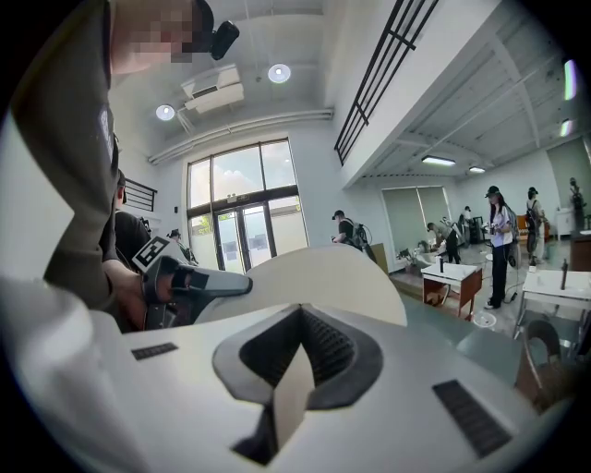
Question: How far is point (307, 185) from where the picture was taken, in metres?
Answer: 3.457 m.

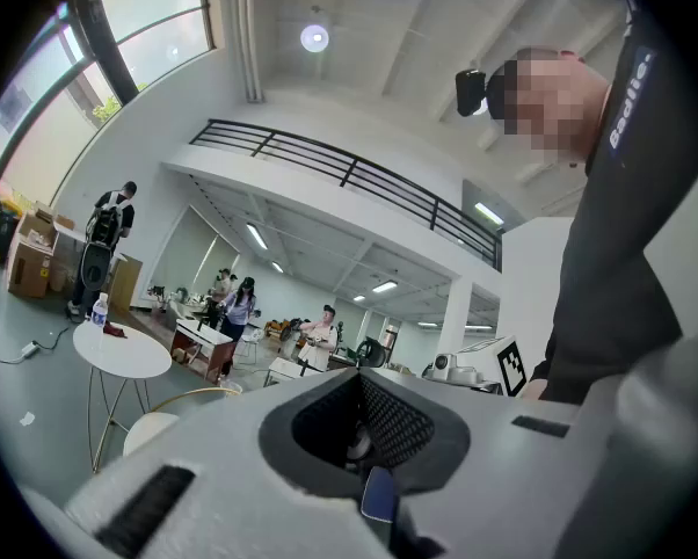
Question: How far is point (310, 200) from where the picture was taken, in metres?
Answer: 1.985 m.

